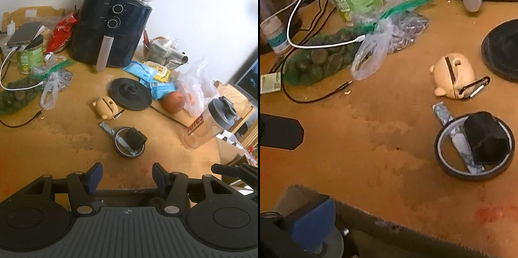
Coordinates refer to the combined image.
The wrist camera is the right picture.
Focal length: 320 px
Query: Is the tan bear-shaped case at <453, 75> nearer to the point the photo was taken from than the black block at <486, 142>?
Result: no
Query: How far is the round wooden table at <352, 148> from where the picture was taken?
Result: It's 43.4 cm away.
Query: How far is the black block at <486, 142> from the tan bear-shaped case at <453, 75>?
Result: Around 11.6 cm, point to point.
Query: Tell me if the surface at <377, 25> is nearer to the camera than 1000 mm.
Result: yes
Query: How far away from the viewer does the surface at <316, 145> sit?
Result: Approximately 46.4 cm.
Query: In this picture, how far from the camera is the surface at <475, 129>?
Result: It's about 33.8 cm away.
